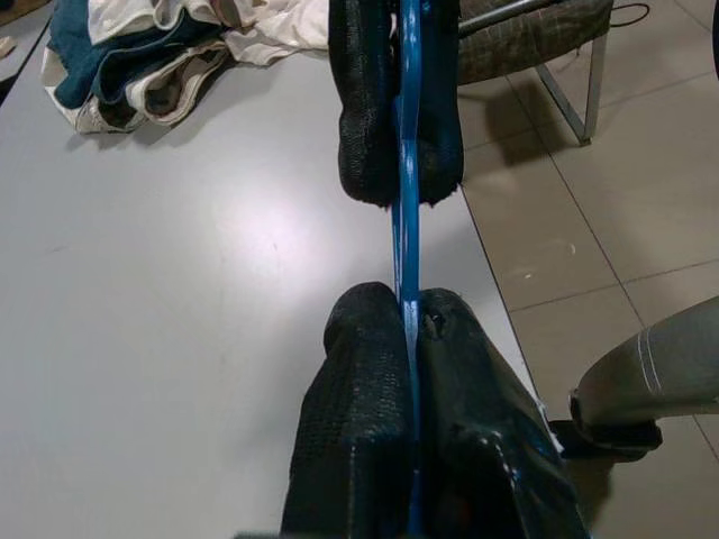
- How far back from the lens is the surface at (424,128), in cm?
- The distance from the camera to the surface at (424,128) is 10.3 cm.
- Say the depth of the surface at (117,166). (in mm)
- The camera sees the surface at (117,166) at a depth of 533 mm.
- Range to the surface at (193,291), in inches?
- Seen from the camera, the surface at (193,291) lies at a depth of 15.0 in.
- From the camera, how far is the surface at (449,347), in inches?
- The distance from the camera to the surface at (449,347) is 2.8 in.
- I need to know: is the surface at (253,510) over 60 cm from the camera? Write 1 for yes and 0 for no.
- 0
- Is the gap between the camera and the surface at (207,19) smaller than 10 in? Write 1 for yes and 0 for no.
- 0
